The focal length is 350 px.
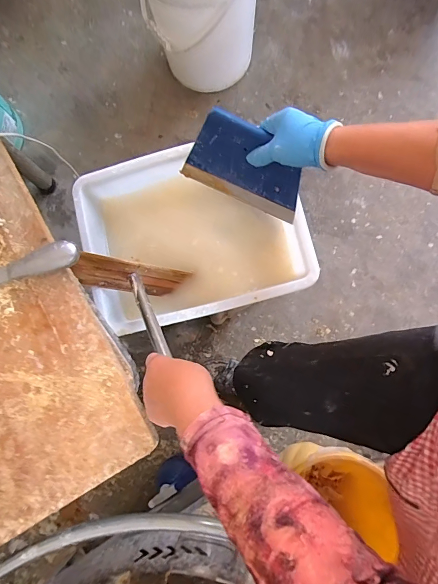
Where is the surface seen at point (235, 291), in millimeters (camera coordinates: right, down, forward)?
(30, -1, 632)

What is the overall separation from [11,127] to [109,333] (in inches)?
36.27

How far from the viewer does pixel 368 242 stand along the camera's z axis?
3.170ft

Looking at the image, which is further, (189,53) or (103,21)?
(103,21)

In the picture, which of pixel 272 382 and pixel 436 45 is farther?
pixel 436 45

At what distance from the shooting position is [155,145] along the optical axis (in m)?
1.06

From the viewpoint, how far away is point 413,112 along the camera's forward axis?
0.99m

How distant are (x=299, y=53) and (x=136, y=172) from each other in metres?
0.80

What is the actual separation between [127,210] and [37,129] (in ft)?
2.29

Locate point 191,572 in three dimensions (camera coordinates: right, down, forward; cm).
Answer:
(-3.5, 35.1, 44.4)

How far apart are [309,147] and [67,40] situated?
3.769 ft

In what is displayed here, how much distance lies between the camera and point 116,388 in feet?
1.33

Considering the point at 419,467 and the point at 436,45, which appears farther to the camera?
the point at 436,45

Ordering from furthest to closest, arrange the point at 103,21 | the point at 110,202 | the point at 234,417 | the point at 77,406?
the point at 103,21, the point at 110,202, the point at 77,406, the point at 234,417

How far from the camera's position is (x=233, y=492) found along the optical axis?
0.28 meters

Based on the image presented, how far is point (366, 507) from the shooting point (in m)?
0.78

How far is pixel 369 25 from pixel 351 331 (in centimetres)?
91.4

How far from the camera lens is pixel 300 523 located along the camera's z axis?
259 mm

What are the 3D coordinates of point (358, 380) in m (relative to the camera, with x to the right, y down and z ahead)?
(0.175, 0.111, 0.444)

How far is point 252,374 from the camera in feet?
1.62

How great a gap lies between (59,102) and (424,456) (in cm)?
128.7

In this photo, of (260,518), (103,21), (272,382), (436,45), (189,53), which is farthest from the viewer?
(103,21)

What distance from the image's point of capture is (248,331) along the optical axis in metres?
0.95
